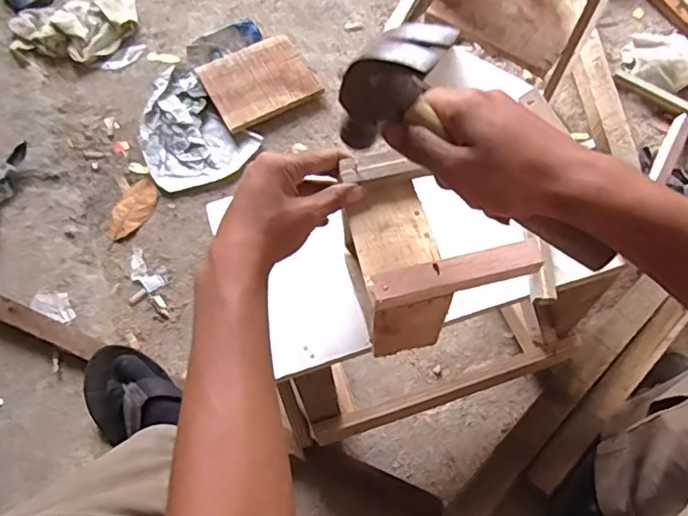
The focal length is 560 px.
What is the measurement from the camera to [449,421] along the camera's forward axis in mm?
775

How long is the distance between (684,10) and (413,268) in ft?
3.188

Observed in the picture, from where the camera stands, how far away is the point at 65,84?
1052mm

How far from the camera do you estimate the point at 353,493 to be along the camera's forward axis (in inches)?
28.70

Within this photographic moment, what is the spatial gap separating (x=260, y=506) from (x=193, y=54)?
3.029 ft

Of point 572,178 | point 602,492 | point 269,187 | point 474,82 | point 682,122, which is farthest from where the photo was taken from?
point 474,82

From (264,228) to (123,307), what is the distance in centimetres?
52.8

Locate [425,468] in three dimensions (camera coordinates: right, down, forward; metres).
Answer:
(0.113, 0.290, 0.745)

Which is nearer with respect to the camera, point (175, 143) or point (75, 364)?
point (75, 364)

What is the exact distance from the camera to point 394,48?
34.2 centimetres

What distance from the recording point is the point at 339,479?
2.403 feet

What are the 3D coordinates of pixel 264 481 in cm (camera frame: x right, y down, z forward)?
(-4.6, 13.0, 31.8)

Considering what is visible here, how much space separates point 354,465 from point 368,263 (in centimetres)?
39.5

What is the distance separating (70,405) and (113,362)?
101 mm

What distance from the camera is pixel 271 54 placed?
1.044 m

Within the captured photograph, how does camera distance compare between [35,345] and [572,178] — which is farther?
[35,345]

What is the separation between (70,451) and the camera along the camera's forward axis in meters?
0.755

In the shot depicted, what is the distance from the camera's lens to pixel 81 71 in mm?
1068

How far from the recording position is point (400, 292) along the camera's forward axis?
1.386ft

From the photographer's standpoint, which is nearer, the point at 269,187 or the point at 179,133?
the point at 269,187

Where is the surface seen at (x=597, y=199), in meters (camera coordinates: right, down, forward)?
(0.146, -0.032, 0.320)

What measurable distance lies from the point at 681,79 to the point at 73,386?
1.109m

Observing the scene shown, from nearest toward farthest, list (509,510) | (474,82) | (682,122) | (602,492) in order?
1. (602,492)
2. (509,510)
3. (682,122)
4. (474,82)
